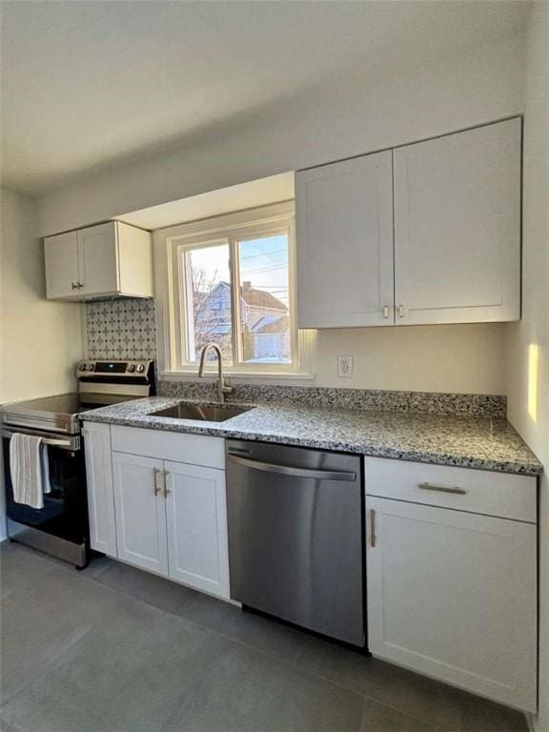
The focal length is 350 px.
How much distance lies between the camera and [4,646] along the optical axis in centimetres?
154

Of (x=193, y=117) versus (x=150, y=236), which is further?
(x=150, y=236)

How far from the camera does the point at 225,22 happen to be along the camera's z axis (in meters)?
1.18

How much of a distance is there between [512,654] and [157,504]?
1.53m

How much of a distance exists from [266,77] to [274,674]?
2383mm

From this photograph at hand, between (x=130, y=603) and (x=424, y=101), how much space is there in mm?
2640

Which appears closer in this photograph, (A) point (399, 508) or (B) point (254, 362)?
(A) point (399, 508)

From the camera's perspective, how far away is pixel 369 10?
114 cm

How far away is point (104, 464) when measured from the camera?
76.9 inches

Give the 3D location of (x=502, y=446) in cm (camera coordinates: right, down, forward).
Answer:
(80, 28, 123)

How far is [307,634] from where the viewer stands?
1565mm

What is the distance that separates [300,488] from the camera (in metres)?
1.41

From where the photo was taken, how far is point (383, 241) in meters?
1.50

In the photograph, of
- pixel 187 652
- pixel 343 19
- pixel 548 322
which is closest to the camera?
pixel 548 322

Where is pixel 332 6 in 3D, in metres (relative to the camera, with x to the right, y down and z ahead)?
(0.19, -1.16, 1.13)

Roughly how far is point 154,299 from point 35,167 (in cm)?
101

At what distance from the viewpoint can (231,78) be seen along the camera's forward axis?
143cm

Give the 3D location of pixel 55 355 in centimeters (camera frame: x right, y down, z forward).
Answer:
(-167, -8, 268)

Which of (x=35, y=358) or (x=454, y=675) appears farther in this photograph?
(x=35, y=358)

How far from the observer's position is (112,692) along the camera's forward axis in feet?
4.33

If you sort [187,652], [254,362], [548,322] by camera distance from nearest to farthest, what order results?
[548,322], [187,652], [254,362]

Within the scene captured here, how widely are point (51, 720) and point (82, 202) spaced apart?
262 centimetres

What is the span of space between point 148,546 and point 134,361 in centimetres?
129
